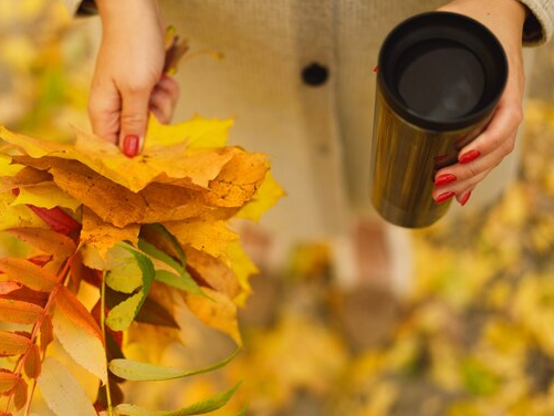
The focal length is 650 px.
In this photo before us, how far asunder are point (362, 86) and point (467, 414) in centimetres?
87

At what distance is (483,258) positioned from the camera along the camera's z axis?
162cm

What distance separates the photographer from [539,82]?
68.3 inches

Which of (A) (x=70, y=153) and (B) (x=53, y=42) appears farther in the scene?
(B) (x=53, y=42)

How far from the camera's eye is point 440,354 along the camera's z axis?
1.56 metres

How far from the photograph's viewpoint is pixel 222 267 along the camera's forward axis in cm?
72

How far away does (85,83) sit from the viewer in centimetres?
180

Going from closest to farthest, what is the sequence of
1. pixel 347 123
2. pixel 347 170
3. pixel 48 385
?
pixel 48 385
pixel 347 123
pixel 347 170

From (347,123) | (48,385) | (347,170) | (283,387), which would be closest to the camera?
(48,385)

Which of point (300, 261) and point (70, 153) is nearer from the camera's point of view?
point (70, 153)

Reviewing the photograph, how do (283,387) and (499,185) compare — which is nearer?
(499,185)

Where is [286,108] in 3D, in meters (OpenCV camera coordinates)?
(0.02, -0.16, 1.04)

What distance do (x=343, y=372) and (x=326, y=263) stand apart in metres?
0.30

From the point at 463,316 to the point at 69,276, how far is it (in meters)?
1.16

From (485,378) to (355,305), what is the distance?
0.34 metres

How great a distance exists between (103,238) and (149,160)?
120mm

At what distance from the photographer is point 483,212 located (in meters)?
1.66

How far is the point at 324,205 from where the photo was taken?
1.34m

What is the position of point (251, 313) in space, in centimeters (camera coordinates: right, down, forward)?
(-6, 27, 163)

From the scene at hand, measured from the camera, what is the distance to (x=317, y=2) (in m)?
0.80

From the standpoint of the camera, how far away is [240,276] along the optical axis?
75 cm

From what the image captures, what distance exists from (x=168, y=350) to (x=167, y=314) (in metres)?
0.88

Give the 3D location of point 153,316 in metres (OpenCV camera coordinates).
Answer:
(-0.14, 0.12, 0.71)
